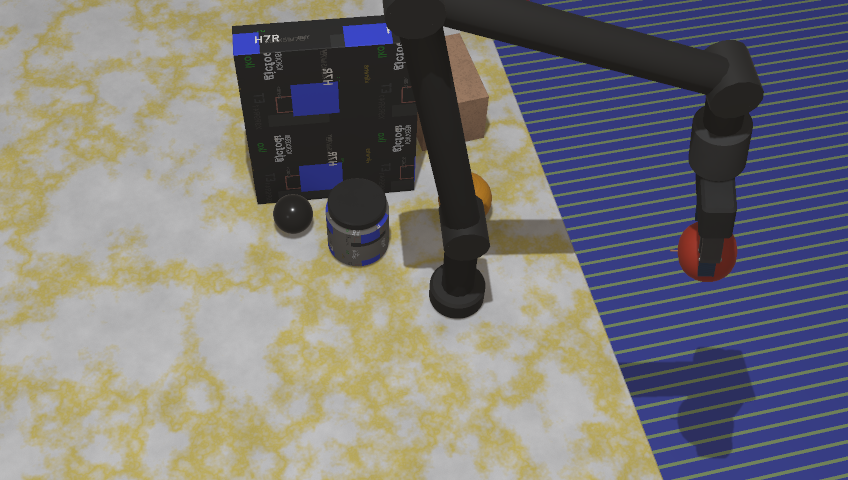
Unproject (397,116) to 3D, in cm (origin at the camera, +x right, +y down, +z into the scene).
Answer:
(-3.6, -16.7, 141.8)

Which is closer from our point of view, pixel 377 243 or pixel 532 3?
pixel 532 3

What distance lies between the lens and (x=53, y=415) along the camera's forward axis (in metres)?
1.33

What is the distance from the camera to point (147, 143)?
5.231ft

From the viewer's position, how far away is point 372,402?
4.463 ft

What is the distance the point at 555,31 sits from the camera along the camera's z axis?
103.4 centimetres

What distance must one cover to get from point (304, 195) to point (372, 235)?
0.16 m

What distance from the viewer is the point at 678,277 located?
93.19 inches

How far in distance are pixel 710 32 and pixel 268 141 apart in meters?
1.76

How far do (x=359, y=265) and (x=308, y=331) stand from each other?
0.12 meters

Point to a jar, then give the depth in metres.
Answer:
[357, 222], 1.398 metres

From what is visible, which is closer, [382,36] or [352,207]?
[382,36]

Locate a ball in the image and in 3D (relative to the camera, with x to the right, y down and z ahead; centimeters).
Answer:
(293, 214), at (-18.3, -3.6, 146.5)

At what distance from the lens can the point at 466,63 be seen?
1581 mm

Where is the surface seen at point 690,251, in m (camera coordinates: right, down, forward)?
(0.354, 0.015, 1.391)

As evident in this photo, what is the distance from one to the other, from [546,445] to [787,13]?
1965 mm

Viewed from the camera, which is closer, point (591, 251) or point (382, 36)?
point (382, 36)

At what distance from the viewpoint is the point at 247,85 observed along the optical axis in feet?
4.36

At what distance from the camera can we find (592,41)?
1052 millimetres
